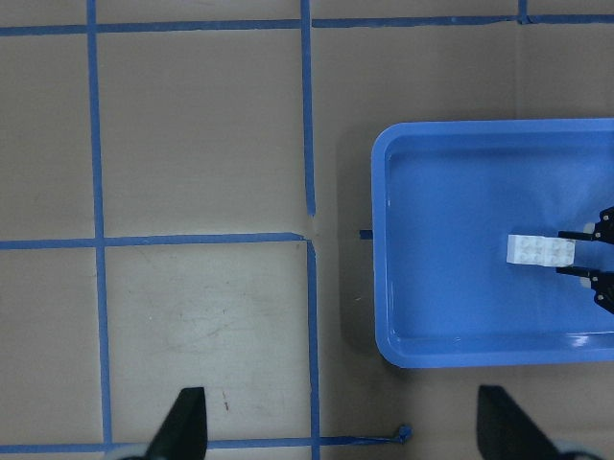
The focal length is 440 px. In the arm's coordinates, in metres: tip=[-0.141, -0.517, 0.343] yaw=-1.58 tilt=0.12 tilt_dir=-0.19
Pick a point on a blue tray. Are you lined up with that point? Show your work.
Blue tray: at (459, 186)
Where the gripper would land: (316, 284)
Error right in the picture ≈ 0.165 m
Error up in the picture ≈ 0.109 m
Picture right, in the arm's axes = (cos(yaw), sin(yaw)) = (cos(-1.58), sin(-1.58)) = (-0.009, -1.000)
Picture up, in the arm's axes = (-sin(yaw), cos(yaw)) = (1.000, -0.009)
Move = error right × picture right + error up × picture up = 0.165 × (-0.009, -1.000) + 0.109 × (1.000, -0.009) = (0.108, -0.166) m
Goal = tip + move = (-0.141, -0.517) + (0.108, -0.166) = (-0.033, -0.683) m
Distance to move = √(0.108² + (-0.166)²) = 0.198 m
Lined up (within 0.02 m)? 0.198 ≥ 0.02, so no
